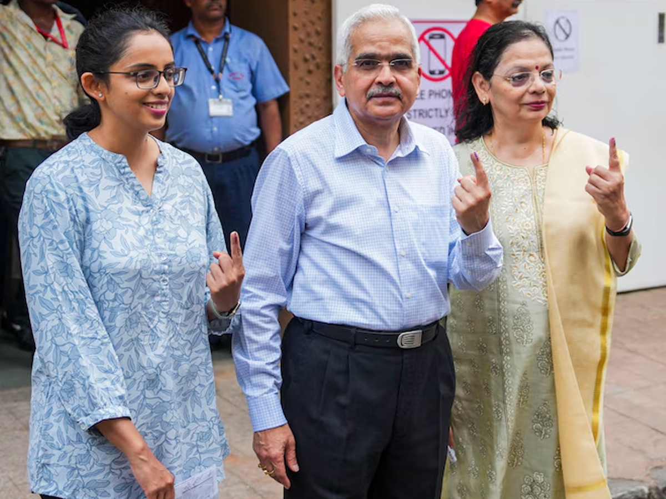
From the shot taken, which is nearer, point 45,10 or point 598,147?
point 598,147

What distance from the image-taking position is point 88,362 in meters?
2.16

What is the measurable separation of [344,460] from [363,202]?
0.69 metres

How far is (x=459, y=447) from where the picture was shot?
3.27 meters

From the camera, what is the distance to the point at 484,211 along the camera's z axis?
2.52 m

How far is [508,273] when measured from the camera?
3039 millimetres

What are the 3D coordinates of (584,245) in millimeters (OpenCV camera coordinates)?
(790, -13, 3033)

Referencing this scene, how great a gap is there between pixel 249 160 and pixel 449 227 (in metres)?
2.68

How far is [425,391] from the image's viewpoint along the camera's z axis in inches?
104

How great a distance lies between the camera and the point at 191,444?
240cm

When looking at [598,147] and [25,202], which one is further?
[598,147]

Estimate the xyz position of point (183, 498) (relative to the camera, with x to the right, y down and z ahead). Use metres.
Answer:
(-0.37, 0.62, 2.38)

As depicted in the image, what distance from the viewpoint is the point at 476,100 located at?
333cm

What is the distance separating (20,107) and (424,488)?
3206 millimetres

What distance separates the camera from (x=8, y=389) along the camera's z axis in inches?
191

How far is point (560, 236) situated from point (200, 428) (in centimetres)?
130

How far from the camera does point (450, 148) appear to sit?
2.87m

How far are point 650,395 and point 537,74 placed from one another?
2.64m

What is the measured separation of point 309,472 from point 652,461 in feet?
7.50

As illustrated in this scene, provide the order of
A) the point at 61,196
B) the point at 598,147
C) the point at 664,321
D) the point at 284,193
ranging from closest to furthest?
the point at 61,196 → the point at 284,193 → the point at 598,147 → the point at 664,321

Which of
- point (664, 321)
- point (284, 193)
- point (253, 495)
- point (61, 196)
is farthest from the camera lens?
point (664, 321)

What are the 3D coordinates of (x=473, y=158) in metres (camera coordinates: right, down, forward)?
(0.36, -0.24, 2.49)

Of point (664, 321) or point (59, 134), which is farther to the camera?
point (664, 321)
